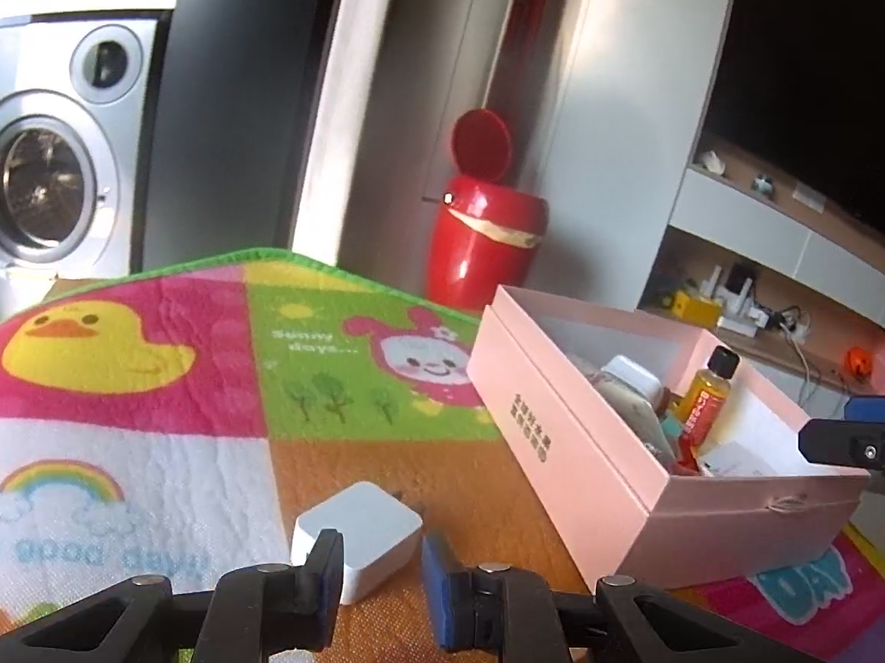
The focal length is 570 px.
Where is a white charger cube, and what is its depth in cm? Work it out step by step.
Position in the image: (376, 526)
Opposite edges: (315, 506), (395, 571)
Size in the image = sqrt((395 - 315)**2 + (571 - 506)**2) = 103 px
Actual size ~ 3.9 cm
Depth = focal length * actual size / size in the image = 570 * 3.9 / 103 = 21.6 cm
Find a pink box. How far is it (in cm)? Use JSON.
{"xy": [621, 515], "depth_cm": 21.8}
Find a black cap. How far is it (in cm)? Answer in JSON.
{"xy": [722, 361], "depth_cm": 32.6}
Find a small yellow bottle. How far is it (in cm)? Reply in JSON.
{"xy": [705, 399], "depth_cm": 33.3}
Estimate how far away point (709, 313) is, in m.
1.812
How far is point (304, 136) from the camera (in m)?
1.086
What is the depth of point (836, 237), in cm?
160.6
